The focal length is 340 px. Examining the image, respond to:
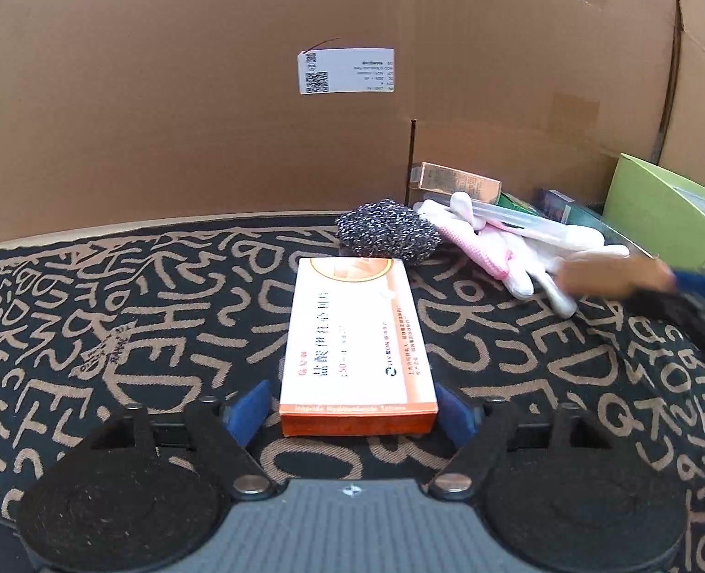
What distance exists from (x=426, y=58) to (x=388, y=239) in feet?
0.557

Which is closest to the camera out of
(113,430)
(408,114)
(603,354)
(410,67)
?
(113,430)

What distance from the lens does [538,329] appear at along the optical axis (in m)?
0.197

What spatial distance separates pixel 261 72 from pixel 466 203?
0.203 metres

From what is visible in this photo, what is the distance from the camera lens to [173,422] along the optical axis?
0.266ft

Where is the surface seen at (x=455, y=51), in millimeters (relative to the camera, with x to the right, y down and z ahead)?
(88, -204, 235)

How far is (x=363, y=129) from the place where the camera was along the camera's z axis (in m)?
0.281

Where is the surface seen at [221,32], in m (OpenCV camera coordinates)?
(-0.109, -0.215, 0.214)

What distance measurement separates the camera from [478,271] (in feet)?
0.806

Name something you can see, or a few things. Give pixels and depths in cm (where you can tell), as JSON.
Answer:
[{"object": "clear plastic tube", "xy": [517, 217]}, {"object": "flat white-and-orange cardboard medicine box", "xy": [356, 344], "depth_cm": 15.0}]

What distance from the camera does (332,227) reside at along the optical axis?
0.970 feet

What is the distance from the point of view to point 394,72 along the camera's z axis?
249mm

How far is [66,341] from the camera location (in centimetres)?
17.2

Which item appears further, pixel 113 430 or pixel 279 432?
pixel 279 432

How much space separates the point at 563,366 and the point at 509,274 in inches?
2.93

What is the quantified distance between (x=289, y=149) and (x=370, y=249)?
0.135 m

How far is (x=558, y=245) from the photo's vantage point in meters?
0.239

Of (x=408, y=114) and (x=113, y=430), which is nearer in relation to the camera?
(x=113, y=430)
